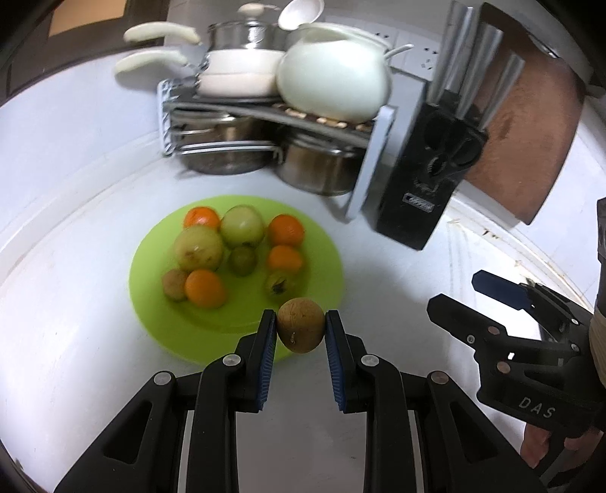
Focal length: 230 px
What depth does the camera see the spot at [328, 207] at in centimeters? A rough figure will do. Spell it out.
Thirty-five centimetres.
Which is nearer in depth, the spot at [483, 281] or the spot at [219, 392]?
The spot at [219, 392].
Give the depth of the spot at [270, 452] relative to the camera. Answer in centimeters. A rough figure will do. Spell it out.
Thirteen centimetres.
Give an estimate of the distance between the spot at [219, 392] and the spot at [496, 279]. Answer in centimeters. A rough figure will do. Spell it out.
Twenty centimetres.
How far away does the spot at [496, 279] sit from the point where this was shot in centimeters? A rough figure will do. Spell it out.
Fourteen centimetres.
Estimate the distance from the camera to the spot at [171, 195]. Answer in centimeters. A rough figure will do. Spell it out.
Thirty-one centimetres.
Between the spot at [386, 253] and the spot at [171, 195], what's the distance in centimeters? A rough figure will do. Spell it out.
Thirty-three centimetres.
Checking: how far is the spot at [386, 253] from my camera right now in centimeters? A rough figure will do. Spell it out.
Thirty centimetres.
